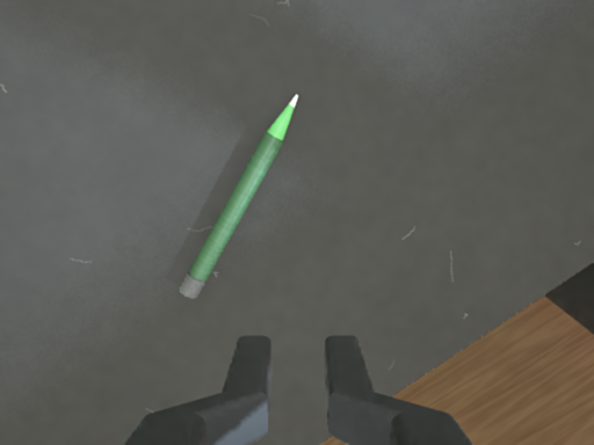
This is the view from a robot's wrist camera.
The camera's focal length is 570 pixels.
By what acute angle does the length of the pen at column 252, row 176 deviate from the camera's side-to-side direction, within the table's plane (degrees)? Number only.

60

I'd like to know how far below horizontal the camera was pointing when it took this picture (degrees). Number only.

71

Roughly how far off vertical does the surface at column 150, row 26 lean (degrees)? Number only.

90

